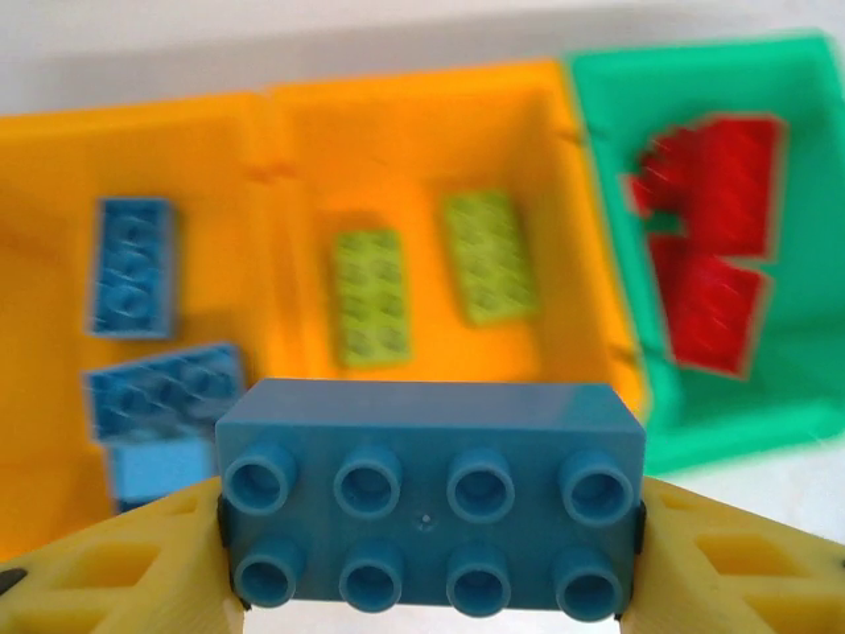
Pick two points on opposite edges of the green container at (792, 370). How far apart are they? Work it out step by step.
Real span: about 17.9 cm
Opposite edges: (698, 45), (777, 445)
Apparent span = sqrt((777 - 698)^2 + (445 - 45)^2) = 408 px
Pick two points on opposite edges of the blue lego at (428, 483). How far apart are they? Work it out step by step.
Real span: about 3.4 cm
Opposite edges: (427, 603), (430, 383)
Apparent span = sqrt((430 - 427)^2 + (603 - 383)^2) = 220 px
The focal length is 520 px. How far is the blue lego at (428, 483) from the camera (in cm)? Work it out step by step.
Distance from the camera = focal length * real span / apparent span = 520 * 3.4 / 220 = 8.0 cm
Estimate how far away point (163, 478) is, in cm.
18.8
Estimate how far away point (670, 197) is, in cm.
26.3
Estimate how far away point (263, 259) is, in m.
0.183
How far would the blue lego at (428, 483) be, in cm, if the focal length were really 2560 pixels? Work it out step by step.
Distance from the camera = focal length * real span / apparent span = 2560 * 3.4 / 220 = 39.6 cm
